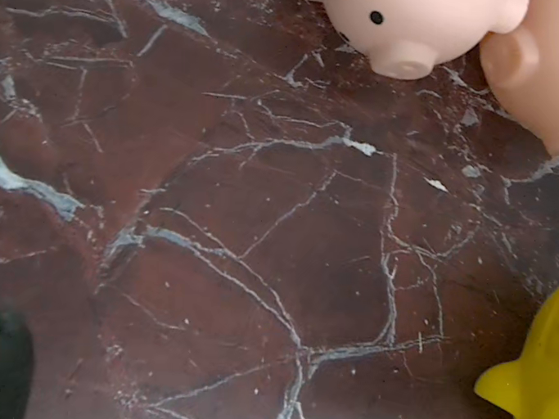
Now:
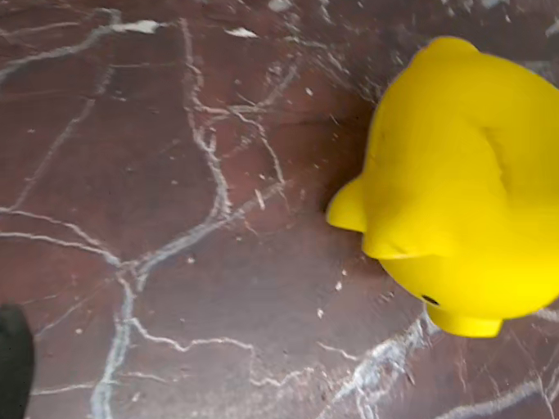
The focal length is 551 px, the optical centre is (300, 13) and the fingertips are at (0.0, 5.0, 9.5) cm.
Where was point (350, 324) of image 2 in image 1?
out of view
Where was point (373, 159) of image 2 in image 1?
[542, 348]
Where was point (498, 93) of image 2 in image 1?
out of view
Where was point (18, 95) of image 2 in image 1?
[267, 166]
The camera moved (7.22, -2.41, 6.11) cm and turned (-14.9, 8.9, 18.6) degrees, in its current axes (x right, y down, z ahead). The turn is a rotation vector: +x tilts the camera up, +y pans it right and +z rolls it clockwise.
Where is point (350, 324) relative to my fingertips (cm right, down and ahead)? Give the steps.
Same point in image 1: out of view, so can't triangulate
Estimated depth ~ 28.1 cm
Right of the camera ~ 2.6 cm
Down from the camera ~ 14.9 cm
From the fingertips = (right, down, depth) - fingertips = (2.6, 14.9, 28.1) - (0.0, 5.0, 9.5) = (2.6, 9.9, 18.6) cm
Between the fingers? no
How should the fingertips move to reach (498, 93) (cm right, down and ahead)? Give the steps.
Same point in image 1: out of view, so can't triangulate
Estimated depth ~ 24.2 cm
Right of the camera ~ 8.7 cm
Down from the camera ~ 3.3 cm
From the fingertips = (right, down, depth) - fingertips = (8.7, 3.3, 24.2) - (0.0, 5.0, 9.5) = (8.7, -1.7, 14.7) cm
Between the fingers? no
